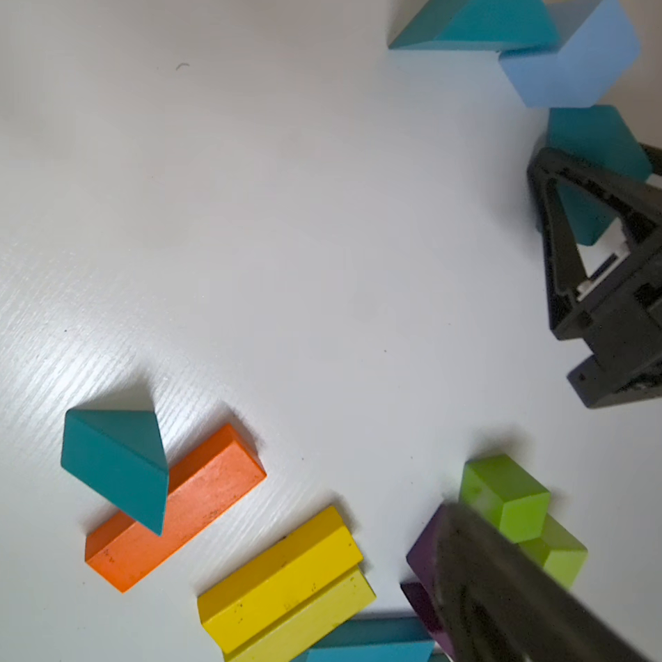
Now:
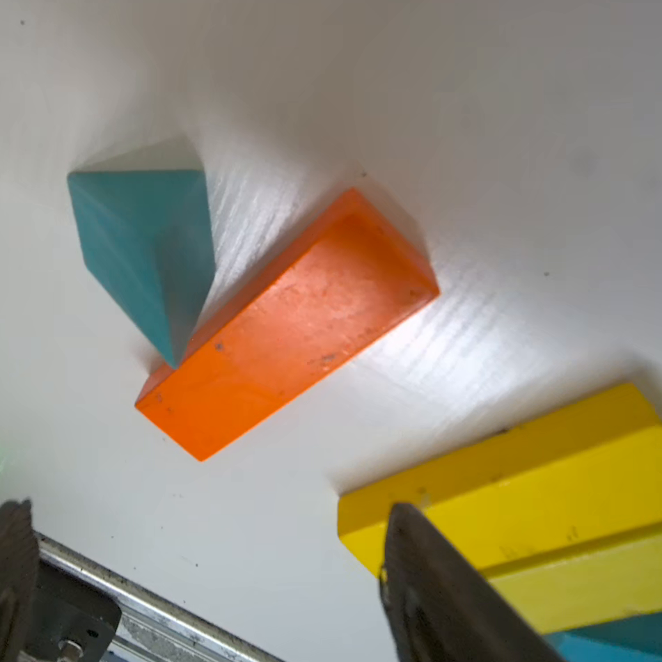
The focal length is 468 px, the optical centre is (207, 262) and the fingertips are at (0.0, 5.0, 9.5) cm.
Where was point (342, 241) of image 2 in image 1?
[228, 454]
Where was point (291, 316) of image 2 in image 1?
[198, 493]
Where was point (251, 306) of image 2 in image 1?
[178, 489]
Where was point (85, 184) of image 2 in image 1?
[80, 417]
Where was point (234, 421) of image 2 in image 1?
[152, 560]
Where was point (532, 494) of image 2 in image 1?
[298, 570]
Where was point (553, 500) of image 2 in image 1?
[306, 571]
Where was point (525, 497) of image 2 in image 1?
[296, 572]
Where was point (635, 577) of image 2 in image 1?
[337, 604]
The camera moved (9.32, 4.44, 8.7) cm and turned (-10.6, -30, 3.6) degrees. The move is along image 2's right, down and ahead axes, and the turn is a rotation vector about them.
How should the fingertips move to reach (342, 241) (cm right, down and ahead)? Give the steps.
Same point in image 1: (228, 454)
Lens distortion: small
With the camera's turn undone = (228, 454) rotated by (10.6, 30, -3.6) degrees = (508, 372)
Disparity in x = 508 - 342 = 166 px
Pixels from centre = 508 - 207 = 301 px
Depth = (focal length * move right - pixels from centre * move ahead) / disparity = (468 * 9.32 - 301 * 8.7) / 166 = (4361.76 - 2618.7) / 166 = 1743.06 / 166 = 10.5 cm
Right of the camera = (x - centre x) * depth / focal length = (342 - 207) * 10.5 / 468 = 3.0 cm
Down from the camera = (y - centre y) * depth / focal length = (241 - 262) * 10.5 / 468 = -0.5 cm
Offset = (right, down, depth) - fingertips = (3.0, -0.5, 10.5) - (0.0, 5.0, 9.5) = (3.0, -5.5, 1.0) cm
Is that point where the fingertips would close? no
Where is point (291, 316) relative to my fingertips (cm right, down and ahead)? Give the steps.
Same point in image 1: (198, 493)
Lens distortion: small
With the camera's turn undone = (198, 493) rotated by (10.6, 30, -3.6) degrees = (470, 408)
Disparity in x = 470 - 291 = 179 px
Pixels from centre = 470 - 207 = 263 px
Depth = (focal length * move right - pixels from centre * move ahead) / disparity = (468 * 9.32 - 263 * 8.7) / 179 = (4361.76 - 2288.1) / 179 = 2073.66 / 179 = 11.6 cm
Right of the camera = (x - centre x) * depth / focal length = (291 - 207) * 11.6 / 468 = 2.1 cm
Down from the camera = (y - centre y) * depth / focal length = (316 - 262) * 11.6 / 468 = 1.3 cm
Offset = (right, down, depth) - fingertips = (2.1, 1.3, 11.6) - (0.0, 5.0, 9.5) = (2.1, -3.7, 2.1) cm
Is that point where the fingertips would close? no
